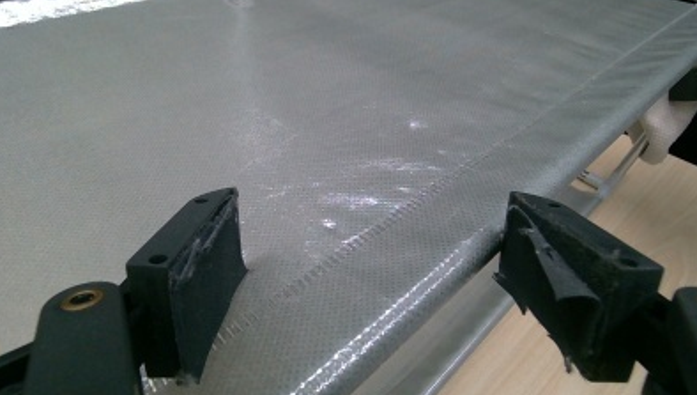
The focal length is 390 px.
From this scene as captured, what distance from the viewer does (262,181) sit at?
17.4 centimetres

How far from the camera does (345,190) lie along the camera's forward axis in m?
0.167

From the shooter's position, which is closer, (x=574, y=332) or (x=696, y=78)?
(x=574, y=332)

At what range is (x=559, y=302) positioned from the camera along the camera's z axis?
0.078 m

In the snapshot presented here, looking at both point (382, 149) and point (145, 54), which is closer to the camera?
point (382, 149)

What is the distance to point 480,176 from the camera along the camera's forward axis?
146 millimetres

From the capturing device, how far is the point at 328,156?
0.187 meters

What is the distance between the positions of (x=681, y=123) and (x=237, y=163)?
0.370 metres

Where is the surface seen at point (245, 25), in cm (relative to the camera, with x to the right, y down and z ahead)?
(-8.1, -13.4, 29.7)

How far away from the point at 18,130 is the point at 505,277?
249mm

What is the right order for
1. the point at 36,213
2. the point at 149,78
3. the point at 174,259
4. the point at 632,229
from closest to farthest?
the point at 174,259
the point at 36,213
the point at 149,78
the point at 632,229

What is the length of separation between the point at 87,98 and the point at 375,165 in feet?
0.590

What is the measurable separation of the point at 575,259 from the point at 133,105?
0.232 meters

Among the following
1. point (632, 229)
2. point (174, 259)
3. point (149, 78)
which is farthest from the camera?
point (632, 229)

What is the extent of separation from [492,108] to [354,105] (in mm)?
77

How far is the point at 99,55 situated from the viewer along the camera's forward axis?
26.2 centimetres

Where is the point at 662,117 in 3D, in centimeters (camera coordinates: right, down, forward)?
(26.7, -6.8, 33.0)

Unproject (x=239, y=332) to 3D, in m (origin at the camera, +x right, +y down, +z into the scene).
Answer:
(-0.024, 0.030, 0.085)

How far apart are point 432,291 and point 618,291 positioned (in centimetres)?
3.7

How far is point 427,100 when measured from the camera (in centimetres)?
22.3

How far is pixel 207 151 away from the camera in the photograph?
0.190 metres

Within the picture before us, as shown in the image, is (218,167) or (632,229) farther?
(632,229)

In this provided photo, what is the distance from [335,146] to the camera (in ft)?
0.633
